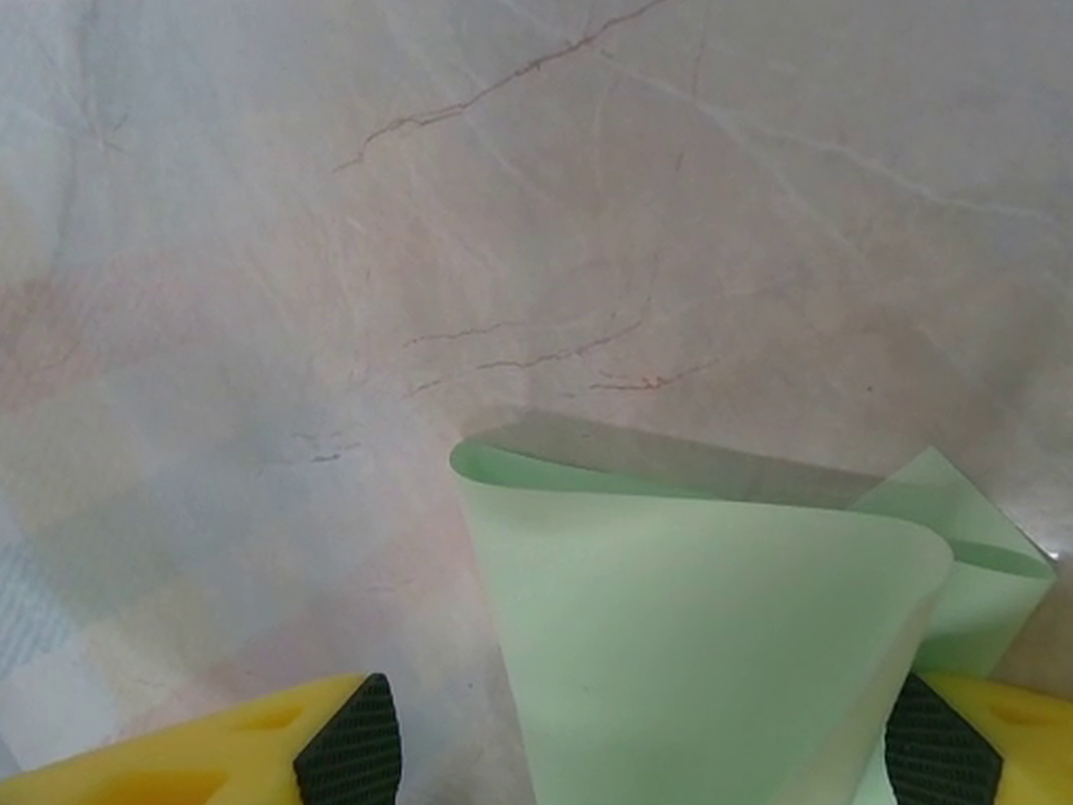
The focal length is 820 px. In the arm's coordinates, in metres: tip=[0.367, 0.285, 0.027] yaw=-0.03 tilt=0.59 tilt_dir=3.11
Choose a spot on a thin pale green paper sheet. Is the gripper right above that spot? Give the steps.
Thin pale green paper sheet: pixel (710, 653)
Where the gripper would land: (708, 639)
Error right in the picture ~ 0.000 m
Error up in the picture ~ -0.002 m
Picture right, in the arm's axes = (cos(yaw), sin(yaw)) = (cos(-0.03), sin(-0.03)) = (1.000, -0.030)
Picture up, in the arm's axes = (-sin(yaw), cos(yaw)) = (0.030, 1.000)
Move = error right * picture right + error up * picture up = 0.000 * (1.000, -0.030) + (-0.002) * (0.030, 1.000) = (0.000, -0.002) m
Target = tip + move = (0.367, 0.285) + (0.000, -0.002) = (0.367, 0.283) m
Distance to move = sqrt(0.000**2 + (-0.002)**2) = 0.002 m
Lined up (within 0.02 m)? 0.002 < 0.02, so yes
